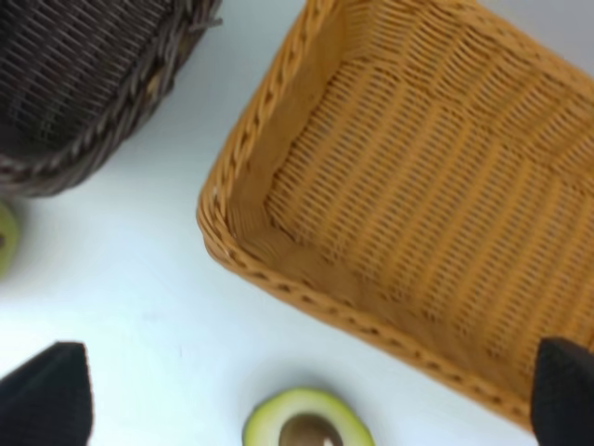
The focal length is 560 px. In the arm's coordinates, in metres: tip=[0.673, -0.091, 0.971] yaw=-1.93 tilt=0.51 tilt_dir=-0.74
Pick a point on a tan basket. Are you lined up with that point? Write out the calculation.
Tan basket: pixel (277, 269)
Going straight down, the gripper lands at: (226, 305)
Gap right in the image: about 0.020 m
Gap up in the image: about 0.021 m
Image right, in the arm's axes = (cos(yaw), sin(yaw)) = (cos(-1.93), sin(-1.93)) = (-0.352, -0.936)
Image up, in the arm's axes = (-sin(yaw), cos(yaw)) = (0.936, -0.352)
Move = gap right * image right + gap up * image up = 0.020 * (-0.352, -0.936) + 0.021 * (0.936, -0.352) = (0.013, -0.026) m
Target = tip + move = (0.673, -0.091) + (0.013, -0.026) = (0.686, -0.117) m
Length of the move = sqrt(0.013^2 + (-0.026)^2) = 0.029 m
Lined up (within 0.02 m)? 0.029 >= 0.02, so no
